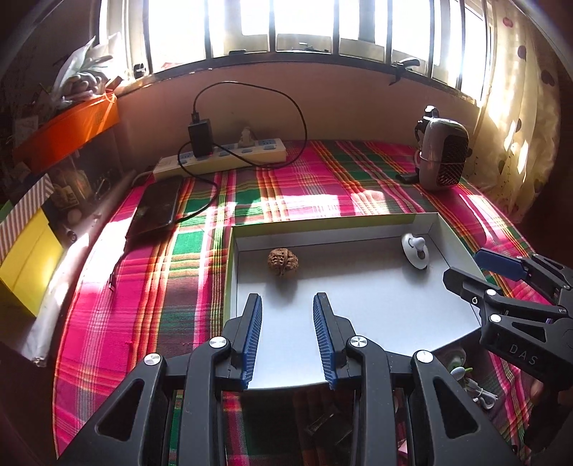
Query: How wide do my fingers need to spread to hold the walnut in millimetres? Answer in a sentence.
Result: In reality, the walnut is 26mm wide.
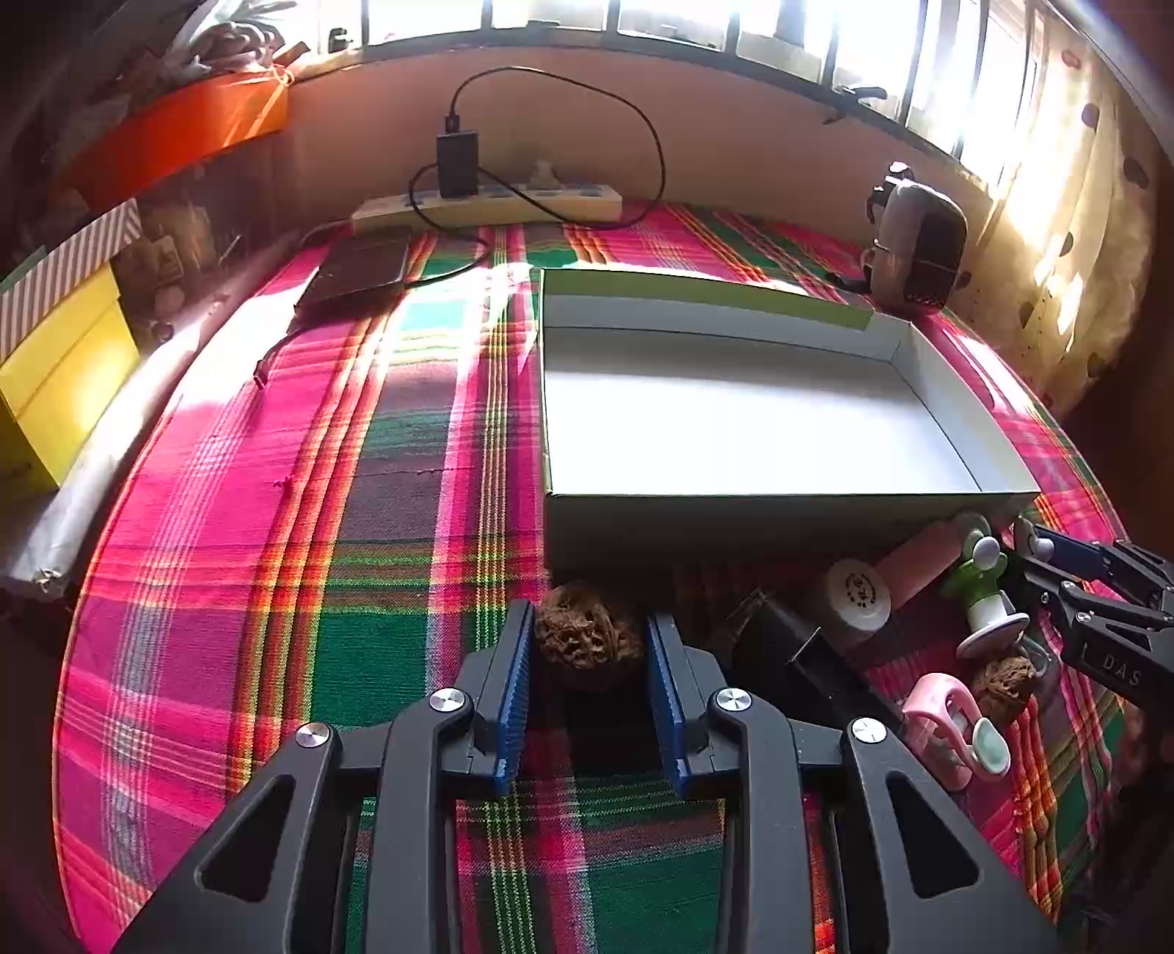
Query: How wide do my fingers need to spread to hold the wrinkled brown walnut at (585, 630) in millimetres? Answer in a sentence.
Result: In reality, the wrinkled brown walnut at (585, 630) is 24mm wide.
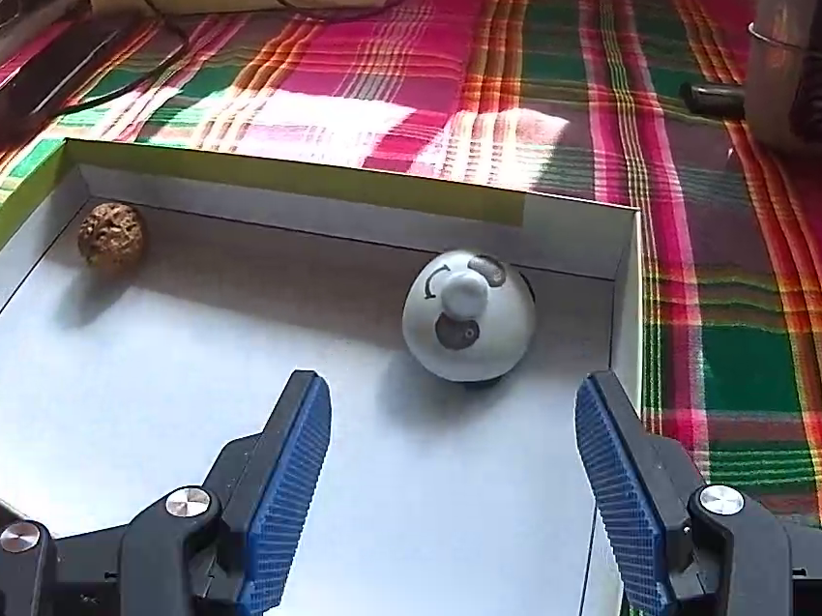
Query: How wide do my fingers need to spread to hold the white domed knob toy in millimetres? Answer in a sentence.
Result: In reality, the white domed knob toy is 40mm wide.
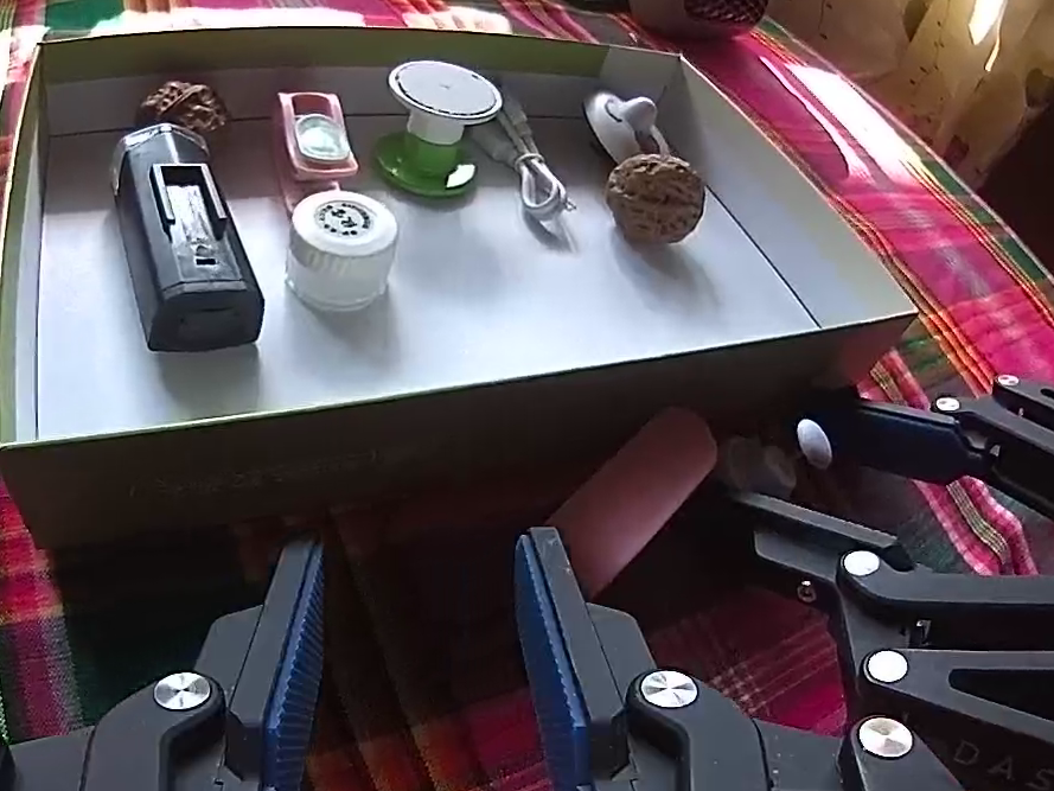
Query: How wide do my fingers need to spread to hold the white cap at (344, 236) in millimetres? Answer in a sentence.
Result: In reality, the white cap at (344, 236) is 25mm wide.
